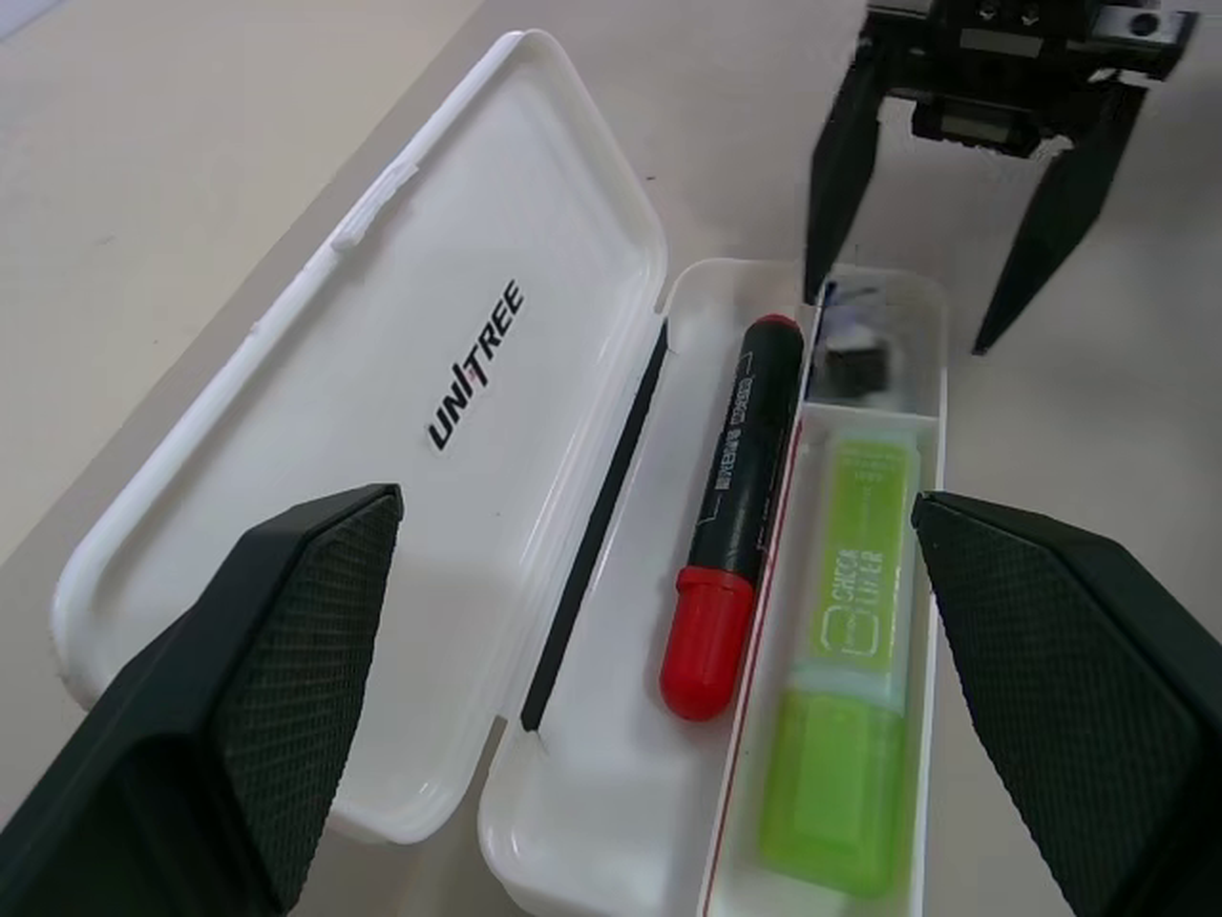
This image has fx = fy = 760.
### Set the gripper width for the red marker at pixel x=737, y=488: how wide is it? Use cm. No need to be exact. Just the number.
2

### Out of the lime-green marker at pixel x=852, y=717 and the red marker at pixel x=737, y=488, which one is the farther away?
red marker

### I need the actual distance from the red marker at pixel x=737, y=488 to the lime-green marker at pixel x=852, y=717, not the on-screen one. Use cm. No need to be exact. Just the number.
7

